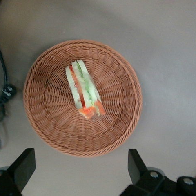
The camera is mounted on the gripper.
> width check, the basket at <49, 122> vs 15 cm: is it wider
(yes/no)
yes
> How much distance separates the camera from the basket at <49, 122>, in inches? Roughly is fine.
18 in
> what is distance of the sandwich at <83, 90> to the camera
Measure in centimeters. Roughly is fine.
33 cm
